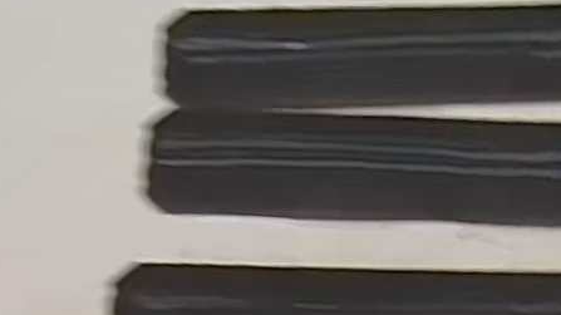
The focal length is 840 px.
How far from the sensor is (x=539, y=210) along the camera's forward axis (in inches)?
9.67

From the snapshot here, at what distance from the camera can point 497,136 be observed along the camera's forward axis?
0.257 meters

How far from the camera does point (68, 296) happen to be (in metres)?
0.244

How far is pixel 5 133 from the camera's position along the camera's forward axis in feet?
0.859

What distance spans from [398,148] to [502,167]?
0.106 ft

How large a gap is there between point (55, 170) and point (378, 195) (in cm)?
9.7

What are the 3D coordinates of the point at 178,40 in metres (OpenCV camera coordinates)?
(-0.032, -0.036, 0.264)

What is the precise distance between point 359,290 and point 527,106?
7.9 centimetres

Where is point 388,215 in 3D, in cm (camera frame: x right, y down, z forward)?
(3.2, 1.7, 24.8)

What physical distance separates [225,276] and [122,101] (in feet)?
0.205

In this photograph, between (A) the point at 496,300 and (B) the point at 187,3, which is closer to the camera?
(A) the point at 496,300

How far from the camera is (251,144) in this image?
25.9 cm

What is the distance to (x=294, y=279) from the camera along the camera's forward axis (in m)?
0.243

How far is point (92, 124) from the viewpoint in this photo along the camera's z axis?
0.259 metres

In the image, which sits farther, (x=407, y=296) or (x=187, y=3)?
(x=187, y=3)

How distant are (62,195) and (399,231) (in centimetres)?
10.1

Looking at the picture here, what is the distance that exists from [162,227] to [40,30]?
7.7 cm

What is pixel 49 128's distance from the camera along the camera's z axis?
0.857ft

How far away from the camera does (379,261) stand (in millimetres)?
241

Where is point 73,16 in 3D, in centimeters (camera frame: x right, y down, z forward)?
(-6.5, -4.4, 26.9)
